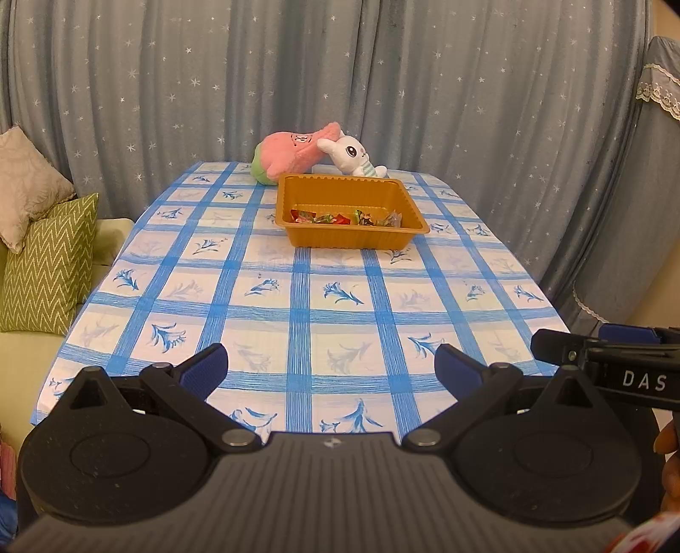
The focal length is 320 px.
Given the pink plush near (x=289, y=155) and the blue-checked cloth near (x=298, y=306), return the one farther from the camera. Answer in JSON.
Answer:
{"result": "pink plush"}
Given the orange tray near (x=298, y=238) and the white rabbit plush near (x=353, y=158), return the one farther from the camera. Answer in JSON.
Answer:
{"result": "white rabbit plush"}
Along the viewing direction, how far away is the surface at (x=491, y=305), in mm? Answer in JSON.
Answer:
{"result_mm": 479}
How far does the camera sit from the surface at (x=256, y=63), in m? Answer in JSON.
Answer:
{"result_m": 0.782}
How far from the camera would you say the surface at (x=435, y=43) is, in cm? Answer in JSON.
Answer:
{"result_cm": 78.2}
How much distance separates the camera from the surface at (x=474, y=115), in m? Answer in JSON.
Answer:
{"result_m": 0.902}
